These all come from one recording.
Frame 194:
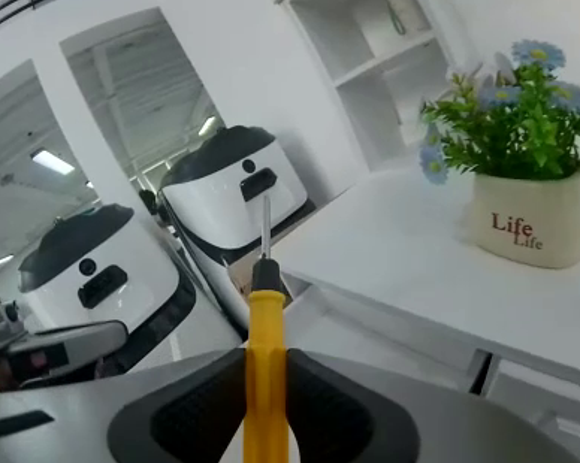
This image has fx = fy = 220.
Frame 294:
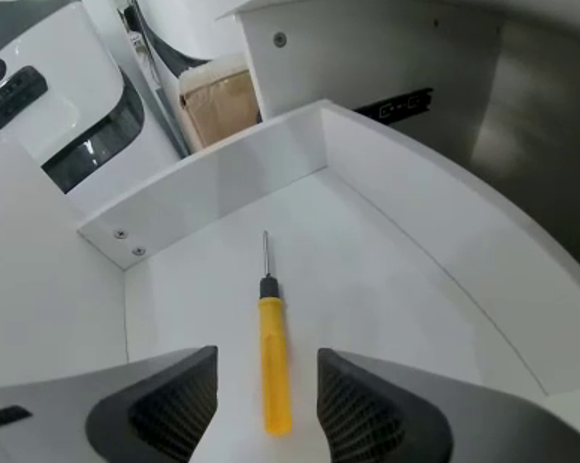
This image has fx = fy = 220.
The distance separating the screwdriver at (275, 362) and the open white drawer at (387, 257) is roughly 5.0 in.
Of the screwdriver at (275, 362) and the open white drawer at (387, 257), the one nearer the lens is the screwdriver.
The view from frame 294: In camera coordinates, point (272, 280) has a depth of 7.5 in.
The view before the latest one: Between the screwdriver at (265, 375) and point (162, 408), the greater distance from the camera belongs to the screwdriver at (265, 375).
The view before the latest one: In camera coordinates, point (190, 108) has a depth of 150.2 in.
